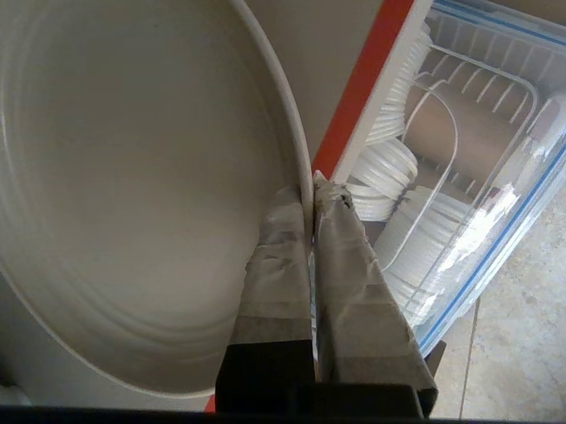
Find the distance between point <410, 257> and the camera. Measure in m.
approx. 0.335 metres

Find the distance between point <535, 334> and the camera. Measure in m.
approx. 0.556 metres

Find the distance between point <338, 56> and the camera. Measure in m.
approx. 0.124 metres

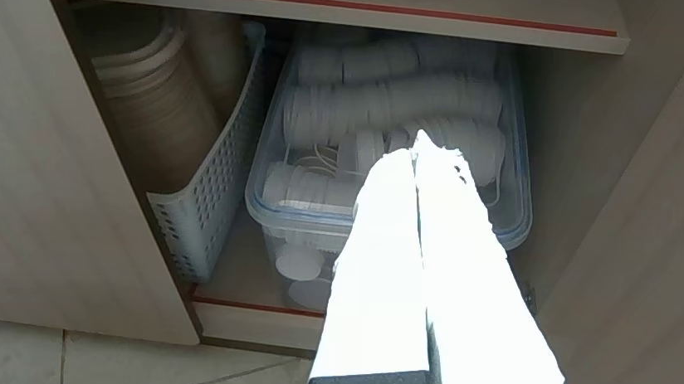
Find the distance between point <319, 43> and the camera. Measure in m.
approx. 0.738 metres

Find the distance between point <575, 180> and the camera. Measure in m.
approx. 0.493 metres

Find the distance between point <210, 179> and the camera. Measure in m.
approx. 0.659 metres

